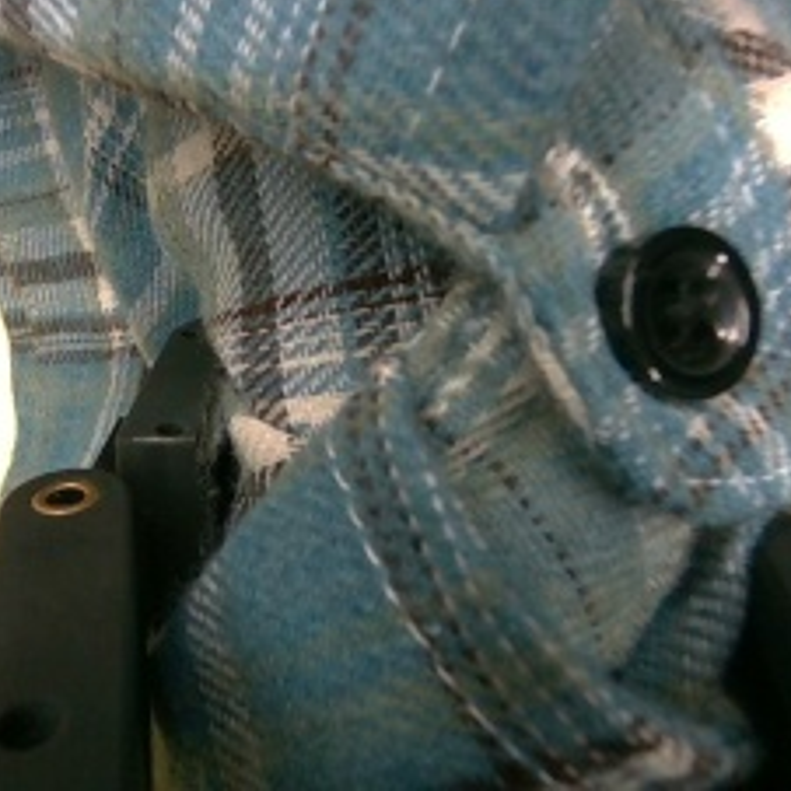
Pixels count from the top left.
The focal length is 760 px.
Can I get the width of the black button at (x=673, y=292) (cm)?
1.2cm
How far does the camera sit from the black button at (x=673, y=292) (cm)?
5.6cm
